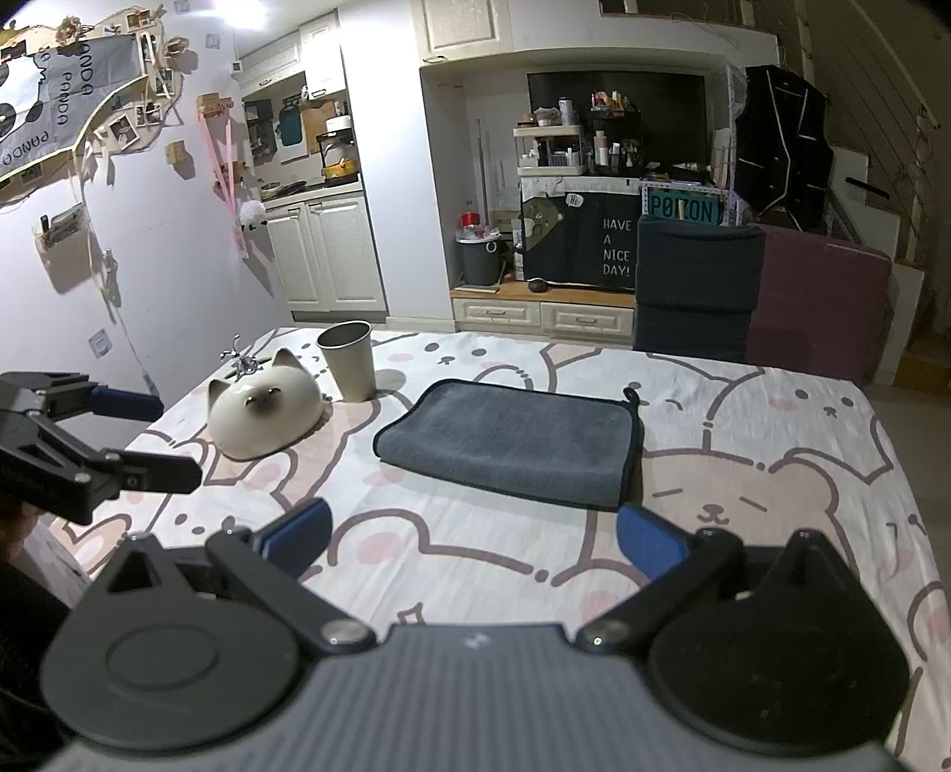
Moving the cup over to the grey towel located at (559, 449) requires a horizontal shift in the frame to the right.
Moving the cat-shaped ceramic dish located at (268, 408) over to the grey towel located at (559, 449) requires a horizontal shift in the frame to the right.
